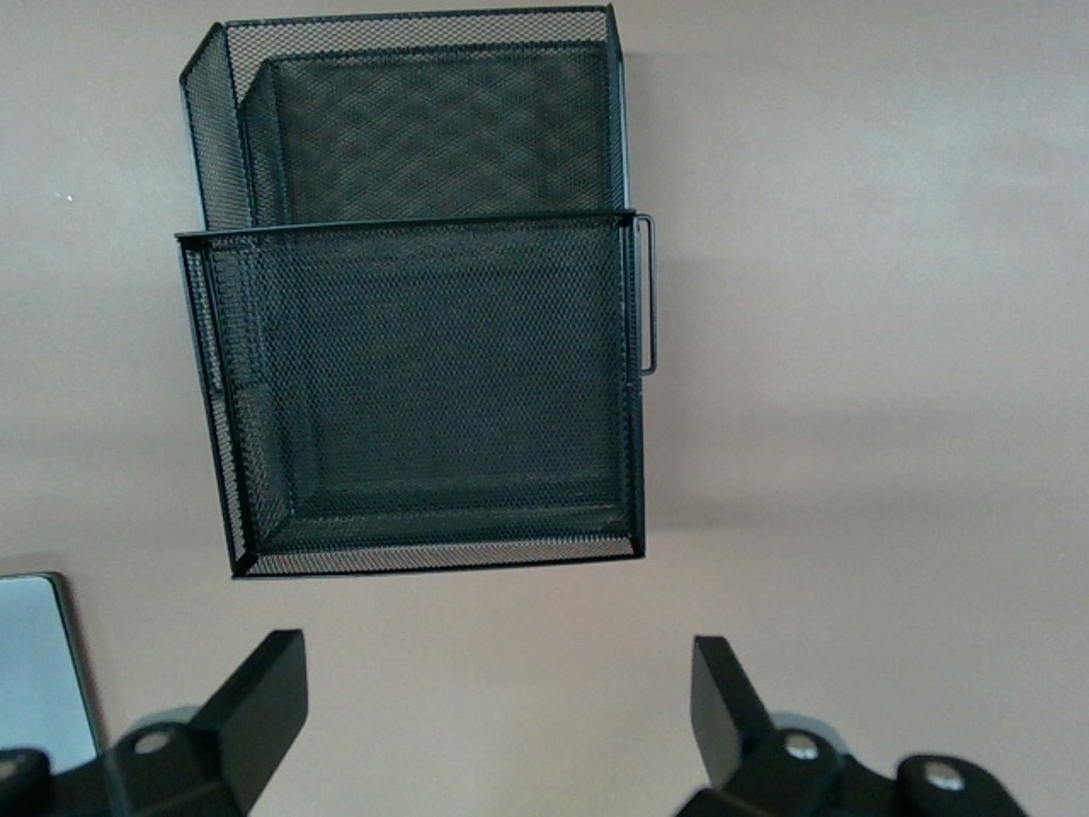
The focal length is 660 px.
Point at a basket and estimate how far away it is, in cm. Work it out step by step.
Position in the image: (467, 234)
Edge pixels: (189, 302), (639, 281)
Span in pixels = sqrt((639 - 189)^2 + (302 - 281)^2) = 450 px
True span ≈ 25.4 cm
Depth = focal length * true span / span in pixels = 660 * 25.4 / 450 = 37.3 cm
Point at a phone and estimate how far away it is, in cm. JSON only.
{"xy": [46, 714], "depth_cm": 56.4}
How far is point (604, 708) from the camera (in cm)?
57.8
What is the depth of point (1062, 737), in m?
0.59
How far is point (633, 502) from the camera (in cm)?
40.8
